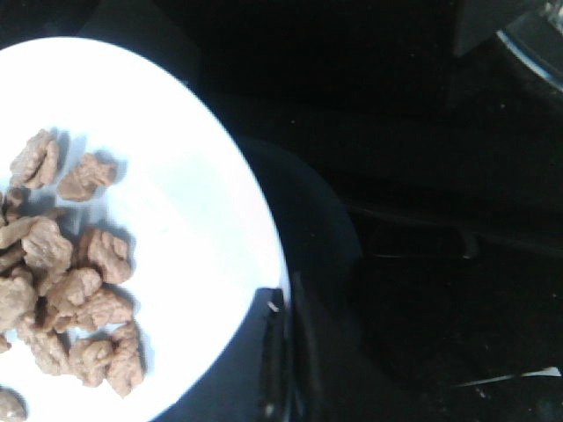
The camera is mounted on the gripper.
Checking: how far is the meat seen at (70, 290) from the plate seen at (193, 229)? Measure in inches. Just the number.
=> 1.7
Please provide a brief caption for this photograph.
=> Brown morsels on a plate against a dark surface
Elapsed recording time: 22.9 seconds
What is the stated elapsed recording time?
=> The stated elapsed recording time is 22.9 seconds.
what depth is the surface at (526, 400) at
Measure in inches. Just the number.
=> 5.9
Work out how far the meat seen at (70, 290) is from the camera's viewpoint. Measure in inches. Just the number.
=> 5.4
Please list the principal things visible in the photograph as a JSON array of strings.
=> ["white plate", "brown, lumpy pieces resembling food", "glossy black surface", "blurred dark object at the bottom edge"]
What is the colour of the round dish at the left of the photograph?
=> White
